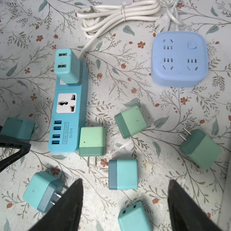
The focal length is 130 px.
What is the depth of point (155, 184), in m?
0.217
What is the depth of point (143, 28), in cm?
29.4
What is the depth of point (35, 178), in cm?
20.6
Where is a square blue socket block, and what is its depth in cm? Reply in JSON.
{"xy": [179, 59], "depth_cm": 23.5}
